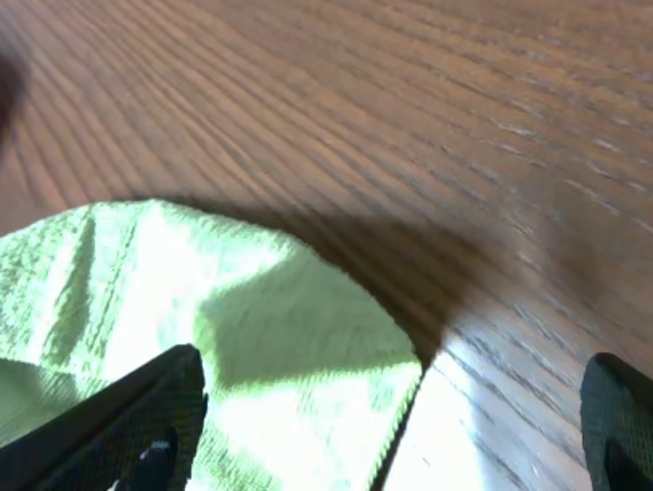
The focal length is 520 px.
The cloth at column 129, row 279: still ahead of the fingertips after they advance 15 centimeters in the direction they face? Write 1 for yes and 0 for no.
0
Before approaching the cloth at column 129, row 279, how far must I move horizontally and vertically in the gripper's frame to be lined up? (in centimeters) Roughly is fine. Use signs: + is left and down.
(10, 4)
